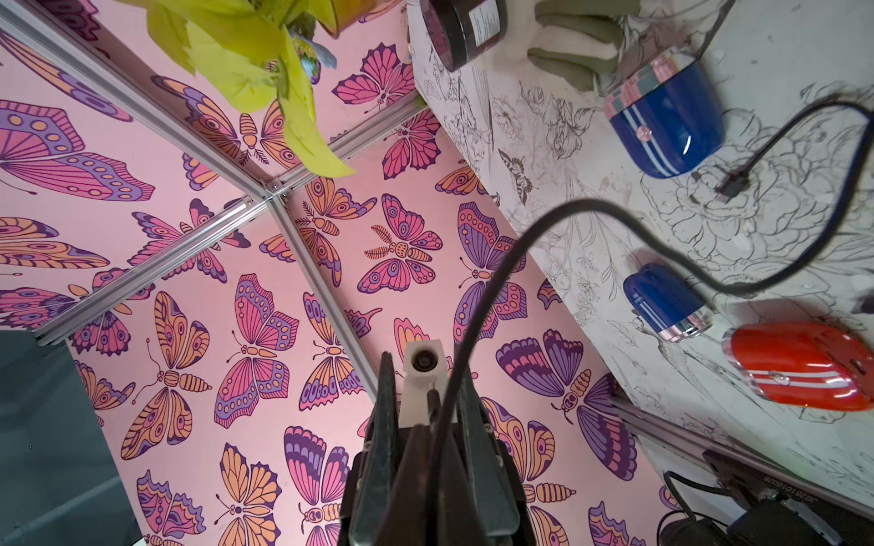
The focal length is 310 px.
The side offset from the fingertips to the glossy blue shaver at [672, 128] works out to 14.7cm right.
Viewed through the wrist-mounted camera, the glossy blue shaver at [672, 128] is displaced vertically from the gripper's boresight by 7.5cm up.
